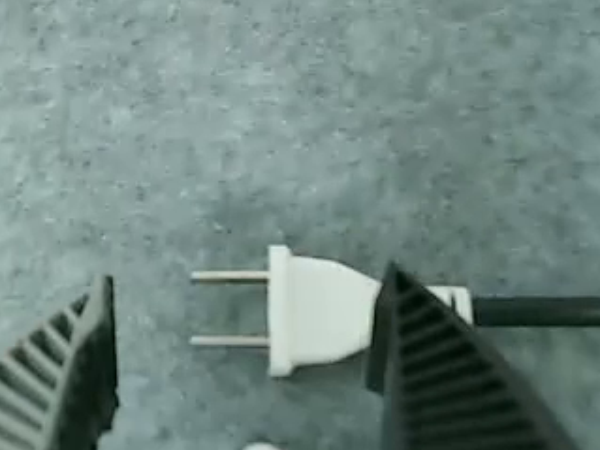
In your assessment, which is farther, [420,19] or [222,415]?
[420,19]

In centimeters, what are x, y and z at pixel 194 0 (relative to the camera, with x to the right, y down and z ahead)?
(-2.4, -5.2, 19.4)

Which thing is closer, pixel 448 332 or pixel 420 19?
pixel 448 332

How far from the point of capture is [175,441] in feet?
0.548

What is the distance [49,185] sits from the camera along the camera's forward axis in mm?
180

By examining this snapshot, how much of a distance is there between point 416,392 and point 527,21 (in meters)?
0.118

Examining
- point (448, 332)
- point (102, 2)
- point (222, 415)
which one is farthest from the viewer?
point (102, 2)

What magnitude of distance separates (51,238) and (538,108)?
0.354 feet

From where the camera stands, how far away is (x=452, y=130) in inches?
7.31

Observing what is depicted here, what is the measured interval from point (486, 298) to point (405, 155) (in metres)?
0.035

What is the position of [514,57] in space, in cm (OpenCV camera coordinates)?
(4.7, -3.7, 19.1)

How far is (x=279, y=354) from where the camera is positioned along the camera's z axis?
0.162 metres

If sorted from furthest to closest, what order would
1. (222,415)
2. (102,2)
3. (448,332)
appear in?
1. (102,2)
2. (222,415)
3. (448,332)

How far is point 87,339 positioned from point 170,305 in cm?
6.5

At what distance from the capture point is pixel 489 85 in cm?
18.9

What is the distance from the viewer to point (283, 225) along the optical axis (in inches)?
7.06

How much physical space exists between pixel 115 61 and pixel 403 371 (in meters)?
0.113

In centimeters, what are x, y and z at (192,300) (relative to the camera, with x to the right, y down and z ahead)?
(-2.2, 1.5, 17.4)

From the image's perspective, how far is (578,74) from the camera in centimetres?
19.0

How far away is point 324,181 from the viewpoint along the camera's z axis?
0.182m

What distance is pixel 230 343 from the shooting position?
0.172 meters

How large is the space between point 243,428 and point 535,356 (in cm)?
5.8
